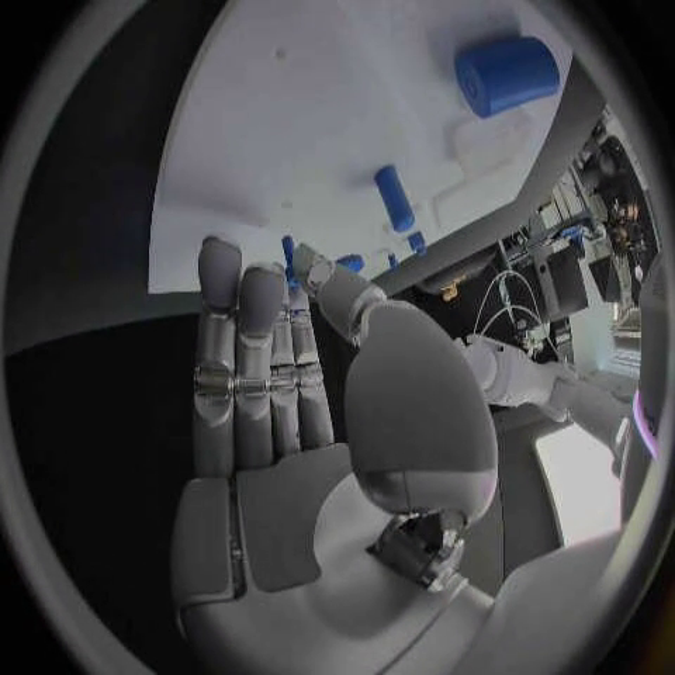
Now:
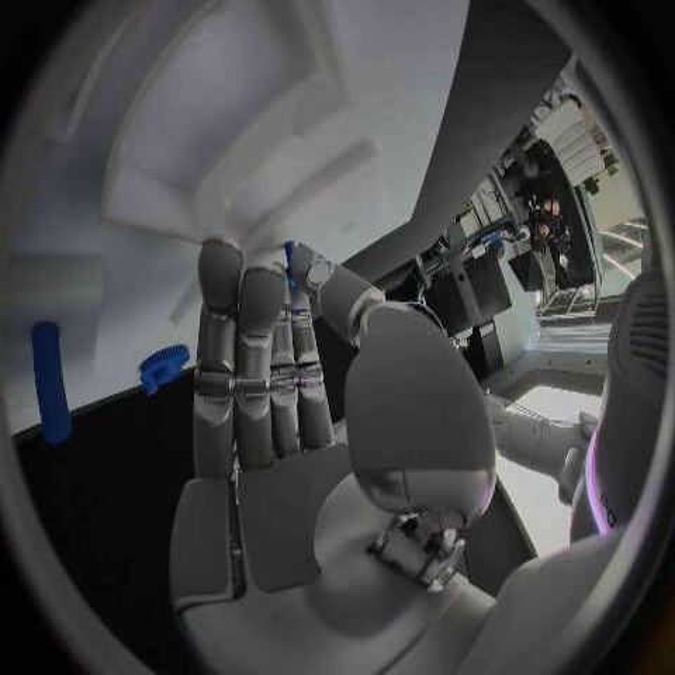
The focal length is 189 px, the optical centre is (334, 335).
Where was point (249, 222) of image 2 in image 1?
[461, 180]
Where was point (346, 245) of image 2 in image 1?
[478, 210]
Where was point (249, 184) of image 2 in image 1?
[474, 163]
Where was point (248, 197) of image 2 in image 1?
[470, 168]
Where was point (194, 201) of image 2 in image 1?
[458, 161]
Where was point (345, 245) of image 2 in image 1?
[478, 210]
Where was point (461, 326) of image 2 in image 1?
[539, 320]
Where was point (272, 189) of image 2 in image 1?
[477, 168]
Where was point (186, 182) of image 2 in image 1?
[463, 152]
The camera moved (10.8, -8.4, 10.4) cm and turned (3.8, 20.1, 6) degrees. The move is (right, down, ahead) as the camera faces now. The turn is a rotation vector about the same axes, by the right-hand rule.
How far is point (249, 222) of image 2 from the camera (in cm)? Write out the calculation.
Match in image 1: (461, 180)
Lens distortion: too large to triangulate
Depth by eye ≈ 9.1 cm
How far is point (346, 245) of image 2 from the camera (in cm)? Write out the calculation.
Match in image 1: (478, 210)
Lens distortion: too large to triangulate
Depth by eye ≈ 19.7 cm
